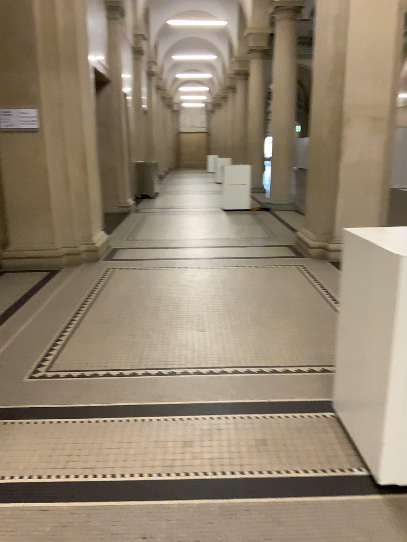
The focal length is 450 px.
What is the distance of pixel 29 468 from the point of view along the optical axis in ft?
6.61

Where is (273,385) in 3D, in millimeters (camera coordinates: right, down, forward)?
(412, 692, 2697)

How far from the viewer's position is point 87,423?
235cm

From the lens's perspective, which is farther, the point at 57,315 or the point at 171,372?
the point at 57,315

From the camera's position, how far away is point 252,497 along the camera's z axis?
6.05 ft

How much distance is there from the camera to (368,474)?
1958 mm

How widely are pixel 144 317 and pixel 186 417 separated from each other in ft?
5.02

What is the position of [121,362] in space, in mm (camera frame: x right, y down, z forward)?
(-558, 620, 3025)

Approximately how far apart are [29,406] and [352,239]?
75.4 inches

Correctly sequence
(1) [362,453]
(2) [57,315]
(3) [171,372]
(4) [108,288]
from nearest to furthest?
(1) [362,453] → (3) [171,372] → (2) [57,315] → (4) [108,288]

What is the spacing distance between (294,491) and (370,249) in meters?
1.05

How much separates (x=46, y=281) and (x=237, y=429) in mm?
3269

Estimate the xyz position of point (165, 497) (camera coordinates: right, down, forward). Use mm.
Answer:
(-159, 933, 1847)

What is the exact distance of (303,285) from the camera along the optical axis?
179 inches

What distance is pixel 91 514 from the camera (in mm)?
1764

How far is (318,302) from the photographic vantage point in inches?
162

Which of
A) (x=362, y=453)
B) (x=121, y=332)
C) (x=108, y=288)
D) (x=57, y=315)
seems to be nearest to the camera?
(x=362, y=453)

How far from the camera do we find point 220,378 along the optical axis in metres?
2.79

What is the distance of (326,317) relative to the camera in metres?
3.76

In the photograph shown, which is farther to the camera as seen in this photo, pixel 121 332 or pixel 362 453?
pixel 121 332

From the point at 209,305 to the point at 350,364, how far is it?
6.73ft

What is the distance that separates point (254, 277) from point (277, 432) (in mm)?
2700
